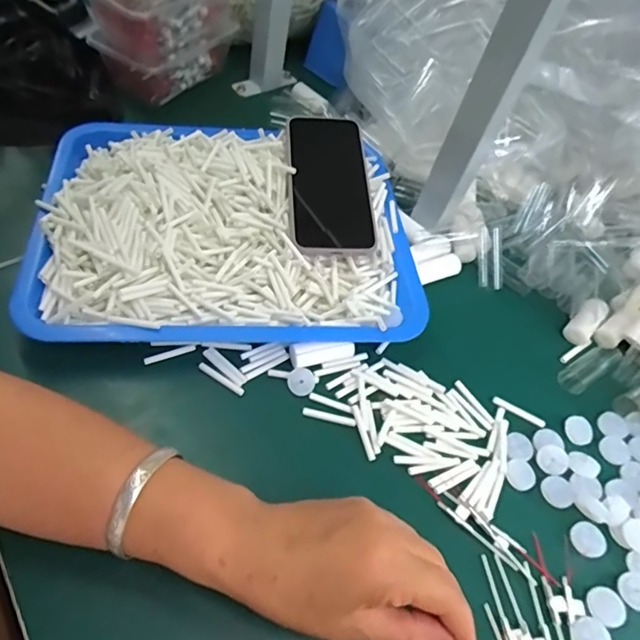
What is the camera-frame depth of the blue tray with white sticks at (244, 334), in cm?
45.5
